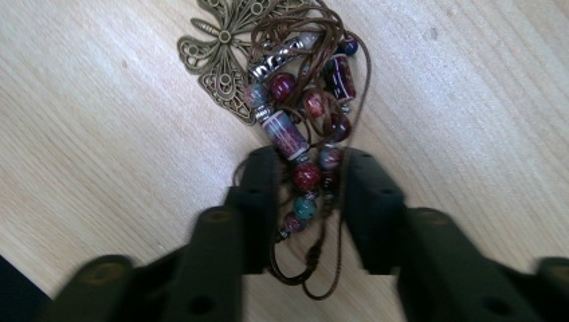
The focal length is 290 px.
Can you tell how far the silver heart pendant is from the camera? I can't tell, because I don't see any silver heart pendant.
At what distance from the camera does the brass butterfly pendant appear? Approx. 10.2 cm.
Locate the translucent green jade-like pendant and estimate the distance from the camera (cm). I can't spot any translucent green jade-like pendant.
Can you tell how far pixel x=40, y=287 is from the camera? Approx. 12.4 cm.
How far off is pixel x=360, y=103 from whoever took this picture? Approx. 10.5 cm.
